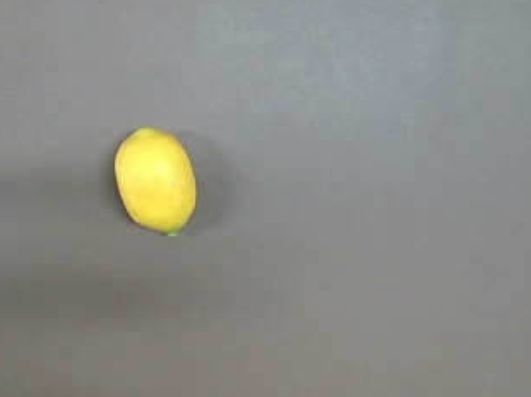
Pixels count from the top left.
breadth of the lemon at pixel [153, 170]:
6 cm.
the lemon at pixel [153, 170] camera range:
52 cm.
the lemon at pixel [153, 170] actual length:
9 cm.
